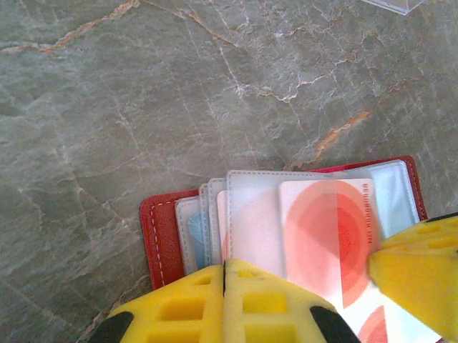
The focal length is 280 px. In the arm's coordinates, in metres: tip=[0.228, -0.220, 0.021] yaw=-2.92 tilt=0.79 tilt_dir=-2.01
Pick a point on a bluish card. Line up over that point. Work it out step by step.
Bluish card: at (192, 232)
Where the gripper would land: (211, 269)
Error right in the image ~ -0.009 m
Error up in the image ~ 0.014 m
Image right, in the arm's axes = (cos(yaw), sin(yaw)) = (cos(-2.92), sin(-2.92)) = (-0.976, -0.220)
Image up, in the arm's axes = (-sin(yaw), cos(yaw)) = (0.220, -0.976)
Move = error right * image right + error up * image up = -0.009 * (-0.976, -0.220) + 0.014 * (0.220, -0.976) = (0.012, -0.012) m
Target = tip + move = (0.228, -0.220) + (0.012, -0.012) = (0.240, -0.232) m
Length of the move = sqrt(0.012**2 + (-0.012)**2) = 0.017 m
Lined up already (within 0.02 m)? 0.017 < 0.02, so yes
